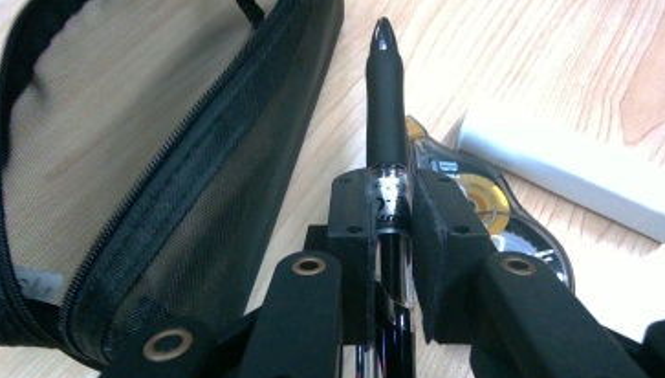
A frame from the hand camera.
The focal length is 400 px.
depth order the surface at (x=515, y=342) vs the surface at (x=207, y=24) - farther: the surface at (x=207, y=24)
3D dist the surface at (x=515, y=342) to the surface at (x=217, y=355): 2 inches
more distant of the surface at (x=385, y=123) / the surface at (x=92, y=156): the surface at (x=92, y=156)
